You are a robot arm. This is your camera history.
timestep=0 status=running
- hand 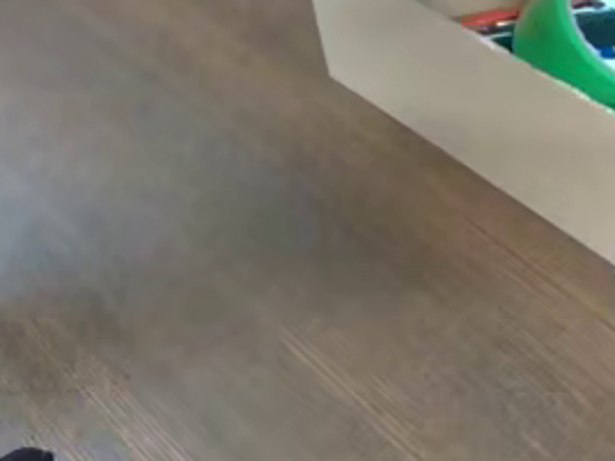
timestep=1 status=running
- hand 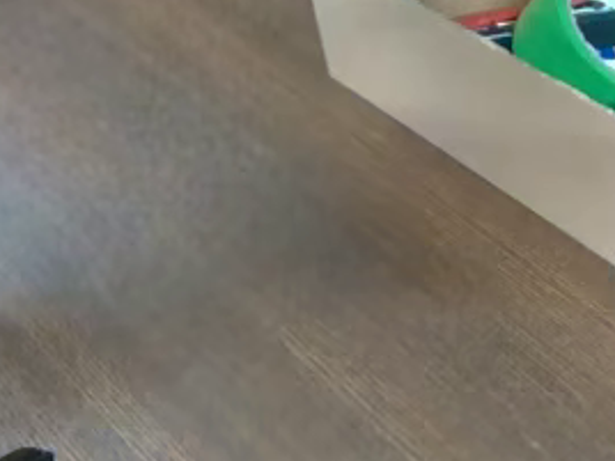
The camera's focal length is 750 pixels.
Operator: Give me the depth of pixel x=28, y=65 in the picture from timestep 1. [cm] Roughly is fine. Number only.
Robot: 46
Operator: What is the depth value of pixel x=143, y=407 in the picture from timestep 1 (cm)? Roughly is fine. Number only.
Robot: 34
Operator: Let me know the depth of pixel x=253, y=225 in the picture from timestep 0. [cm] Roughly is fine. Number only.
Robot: 38
